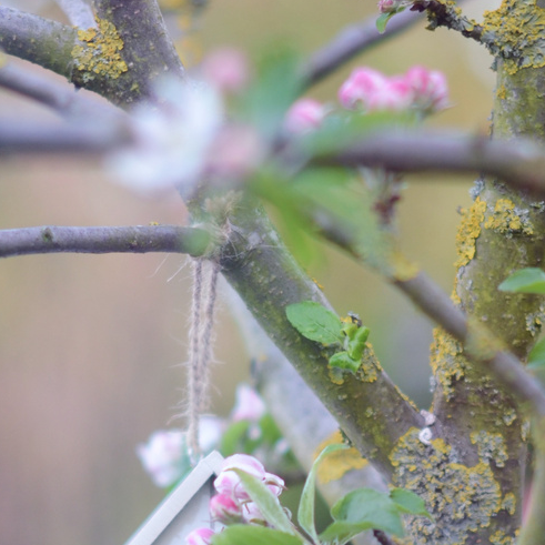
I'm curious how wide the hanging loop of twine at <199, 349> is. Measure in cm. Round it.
Best guess: 1 centimeter.
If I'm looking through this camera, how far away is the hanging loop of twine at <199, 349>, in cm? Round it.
Depth: 42 centimeters.
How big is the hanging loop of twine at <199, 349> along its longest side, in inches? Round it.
Probably 3 inches.
